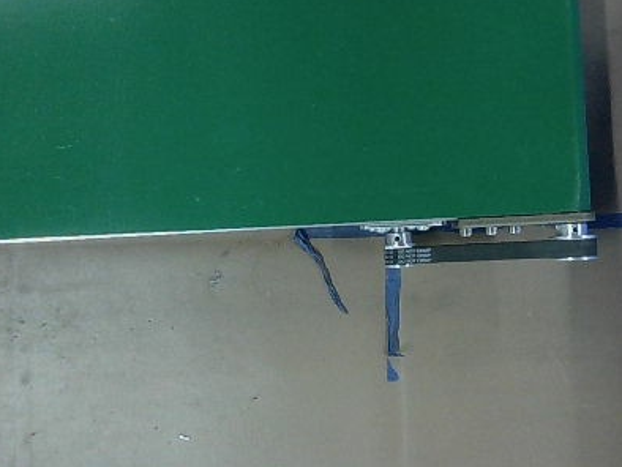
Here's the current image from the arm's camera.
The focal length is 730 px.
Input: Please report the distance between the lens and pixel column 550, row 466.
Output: 48.0 cm.
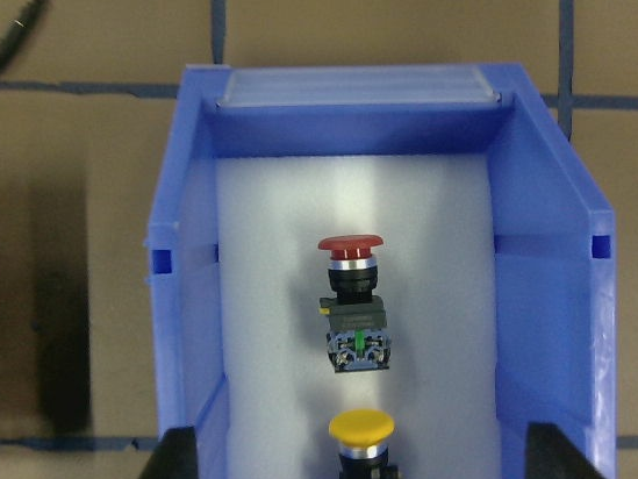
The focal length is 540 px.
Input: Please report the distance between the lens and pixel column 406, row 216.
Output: 34.0 cm.
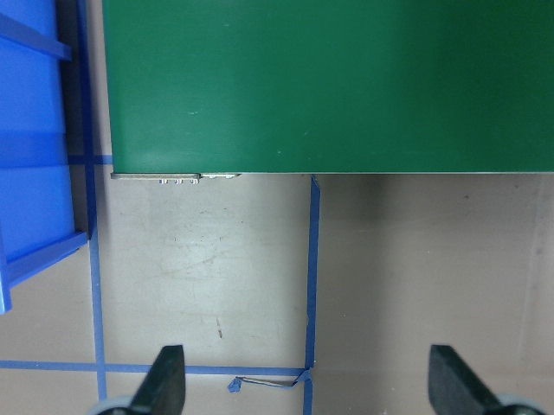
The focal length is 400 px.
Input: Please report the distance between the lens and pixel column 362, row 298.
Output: 44.5 cm.
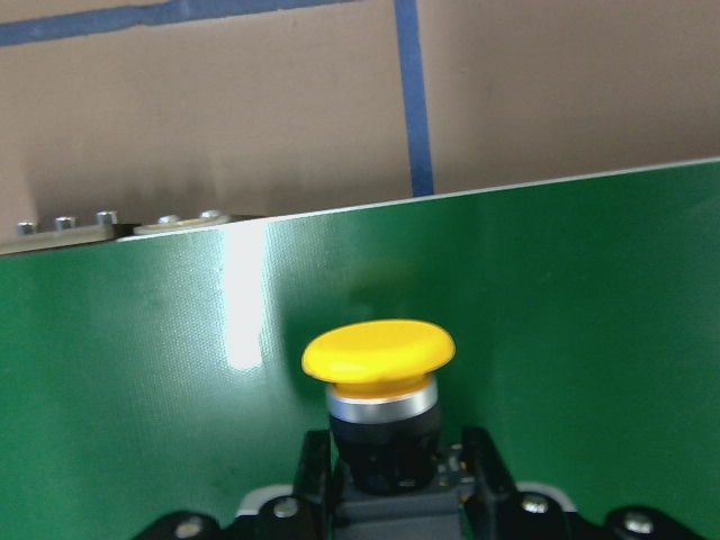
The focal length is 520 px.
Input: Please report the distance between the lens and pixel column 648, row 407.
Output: 18.2 cm.
